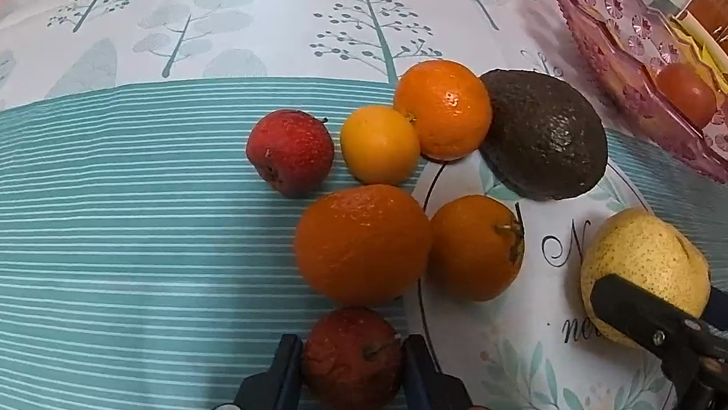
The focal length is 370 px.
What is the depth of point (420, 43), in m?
0.204
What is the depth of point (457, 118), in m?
0.137
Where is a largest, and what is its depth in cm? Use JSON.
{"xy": [363, 242], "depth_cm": 10.6}
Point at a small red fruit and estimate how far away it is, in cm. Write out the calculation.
Location: (352, 368)
Edges: (303, 362), (402, 362)
Apparent size = 402 - 303 = 99 px
Physical size ≈ 3.0 cm
Depth = focal length * physical size / apparent size = 370 * 3.0 / 99 = 11.2 cm
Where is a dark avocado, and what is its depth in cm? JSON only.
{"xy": [542, 135], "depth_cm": 13.1}
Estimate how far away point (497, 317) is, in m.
0.144
